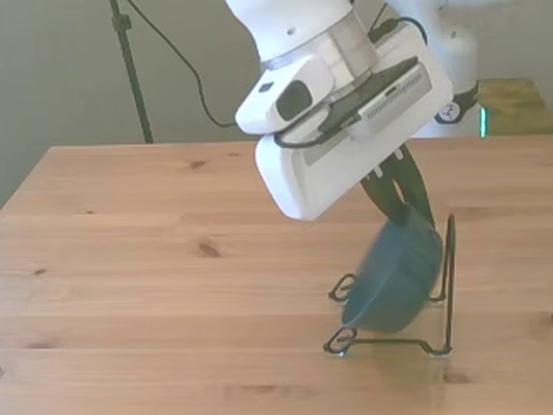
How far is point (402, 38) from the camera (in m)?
0.599
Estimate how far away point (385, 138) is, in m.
0.592
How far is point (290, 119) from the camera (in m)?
0.526
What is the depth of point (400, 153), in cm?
61.0
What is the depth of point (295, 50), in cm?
53.5
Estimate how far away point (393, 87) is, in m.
0.597
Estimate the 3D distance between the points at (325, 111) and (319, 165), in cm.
4.6
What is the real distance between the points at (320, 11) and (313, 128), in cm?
9.3
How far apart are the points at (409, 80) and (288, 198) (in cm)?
15.8
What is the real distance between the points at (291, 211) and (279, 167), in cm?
4.3
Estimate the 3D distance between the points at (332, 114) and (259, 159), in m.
0.072
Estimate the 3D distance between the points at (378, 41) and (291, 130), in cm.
13.1
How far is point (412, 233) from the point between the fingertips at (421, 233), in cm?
1.7
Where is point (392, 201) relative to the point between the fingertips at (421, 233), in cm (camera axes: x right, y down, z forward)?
-3.0, -3.2, -3.3
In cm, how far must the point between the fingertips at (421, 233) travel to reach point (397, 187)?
5.9
